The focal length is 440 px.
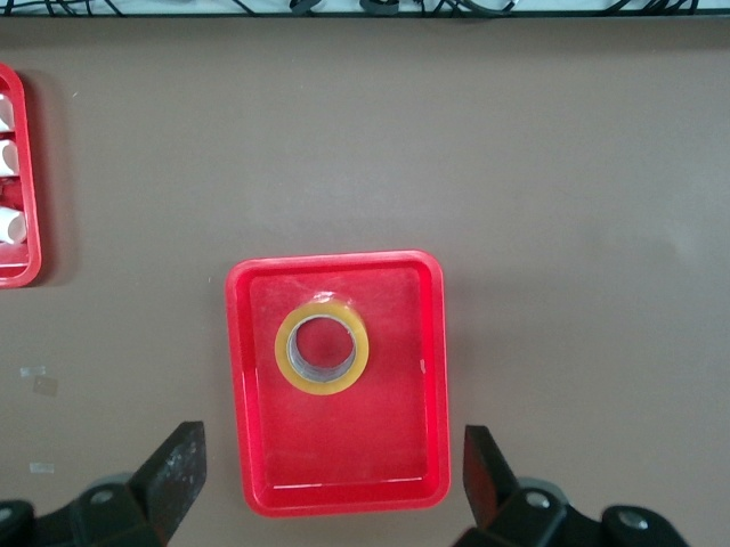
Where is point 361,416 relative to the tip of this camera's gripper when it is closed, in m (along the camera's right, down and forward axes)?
(0.002, 0.128, 0.421)

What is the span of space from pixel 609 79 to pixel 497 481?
59.7 cm

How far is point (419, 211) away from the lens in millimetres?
563

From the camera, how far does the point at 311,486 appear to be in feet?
1.938

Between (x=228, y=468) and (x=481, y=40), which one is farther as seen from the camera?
(x=228, y=468)

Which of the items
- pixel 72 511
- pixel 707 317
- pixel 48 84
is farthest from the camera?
pixel 707 317

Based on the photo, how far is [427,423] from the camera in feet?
1.922

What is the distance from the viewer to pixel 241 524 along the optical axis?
0.595 metres

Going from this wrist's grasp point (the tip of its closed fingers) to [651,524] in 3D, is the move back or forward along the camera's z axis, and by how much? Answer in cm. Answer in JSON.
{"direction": "back", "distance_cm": 7.0}

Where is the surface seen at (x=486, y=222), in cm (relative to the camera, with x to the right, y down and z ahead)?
(15.2, -6.7, 56.6)

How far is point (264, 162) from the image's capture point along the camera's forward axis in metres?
0.555

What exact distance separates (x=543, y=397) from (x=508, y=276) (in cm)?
17.0

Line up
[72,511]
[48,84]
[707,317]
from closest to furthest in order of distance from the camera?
1. [72,511]
2. [48,84]
3. [707,317]

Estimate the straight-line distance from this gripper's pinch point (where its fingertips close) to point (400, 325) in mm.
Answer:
414

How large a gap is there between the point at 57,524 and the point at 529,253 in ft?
1.813

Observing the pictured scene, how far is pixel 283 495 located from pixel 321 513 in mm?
56

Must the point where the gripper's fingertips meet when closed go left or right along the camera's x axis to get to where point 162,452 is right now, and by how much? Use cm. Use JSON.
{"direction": "left", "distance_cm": 4.9}

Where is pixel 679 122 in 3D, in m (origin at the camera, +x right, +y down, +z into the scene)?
(0.398, -0.195, 0.558)

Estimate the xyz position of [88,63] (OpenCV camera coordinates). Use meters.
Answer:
(-0.346, -0.263, 0.542)

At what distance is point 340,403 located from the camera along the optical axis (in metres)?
0.583

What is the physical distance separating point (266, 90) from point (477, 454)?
53.0 cm

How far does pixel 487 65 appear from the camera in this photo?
0.549 meters

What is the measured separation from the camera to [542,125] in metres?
0.556

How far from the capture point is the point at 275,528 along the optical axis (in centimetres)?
59.7

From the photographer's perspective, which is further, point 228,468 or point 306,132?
point 228,468

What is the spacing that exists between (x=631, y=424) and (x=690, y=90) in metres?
0.442

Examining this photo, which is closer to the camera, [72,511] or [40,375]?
[72,511]
